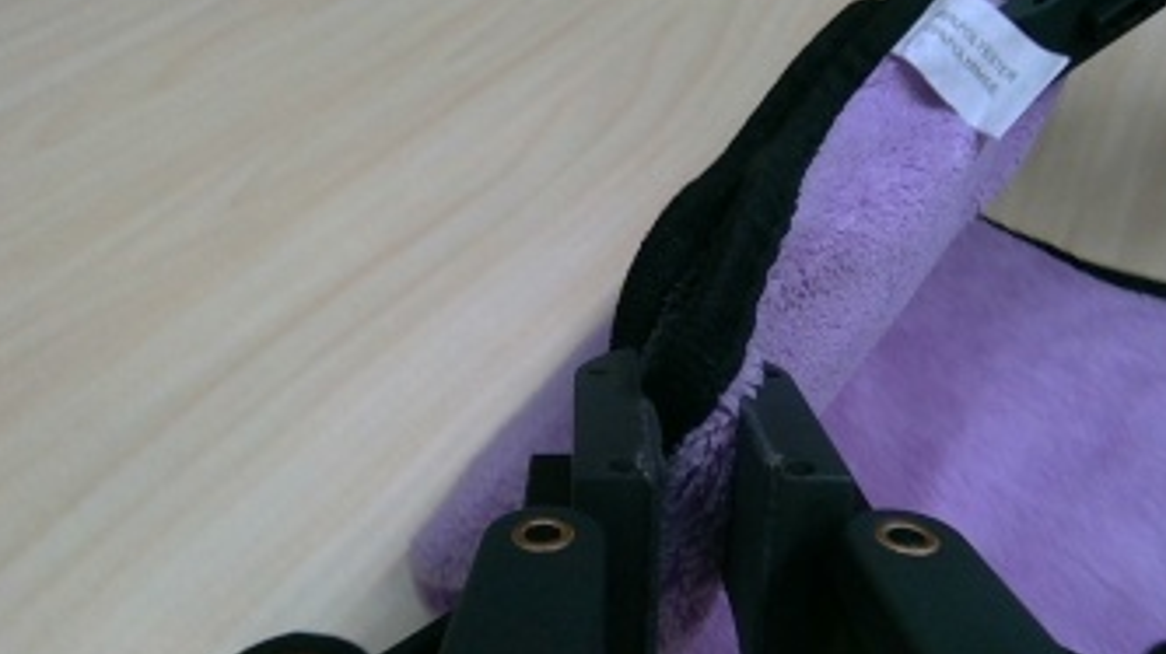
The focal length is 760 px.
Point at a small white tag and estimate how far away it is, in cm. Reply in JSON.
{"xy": [975, 61], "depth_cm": 16.2}
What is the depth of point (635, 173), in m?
0.26
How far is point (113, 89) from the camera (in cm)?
26.7
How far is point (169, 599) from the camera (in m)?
0.16
